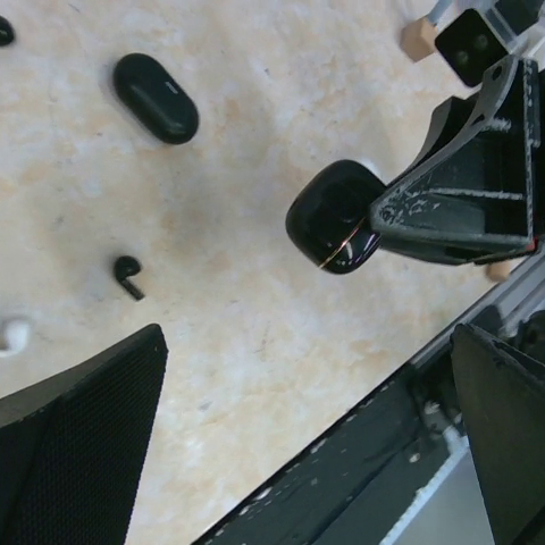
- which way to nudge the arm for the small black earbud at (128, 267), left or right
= left
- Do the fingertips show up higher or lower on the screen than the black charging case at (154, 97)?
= lower
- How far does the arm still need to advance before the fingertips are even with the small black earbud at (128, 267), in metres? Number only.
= 0.125
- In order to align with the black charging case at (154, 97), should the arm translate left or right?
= left
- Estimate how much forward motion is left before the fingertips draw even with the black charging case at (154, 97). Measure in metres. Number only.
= 0.219
